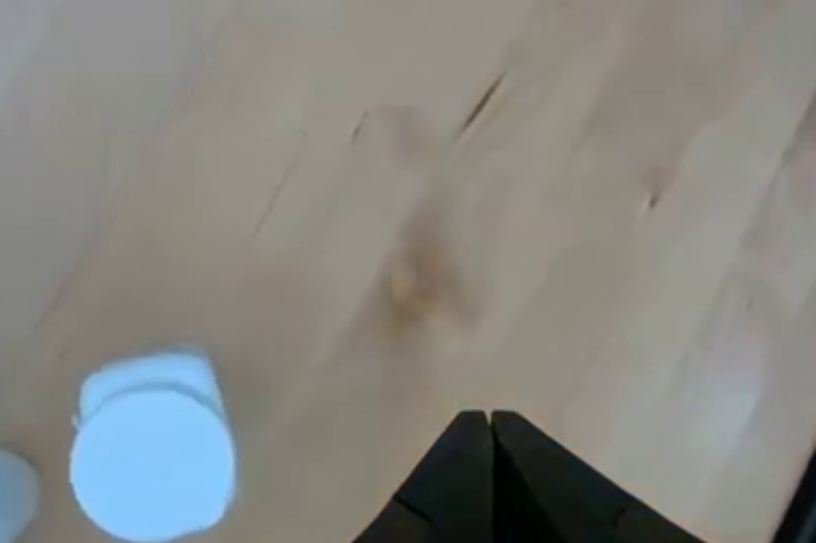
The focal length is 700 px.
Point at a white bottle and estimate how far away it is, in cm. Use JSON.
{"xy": [151, 449], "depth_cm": 17.4}
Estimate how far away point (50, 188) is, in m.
0.240
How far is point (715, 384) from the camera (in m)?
0.323
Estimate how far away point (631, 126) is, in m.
0.302
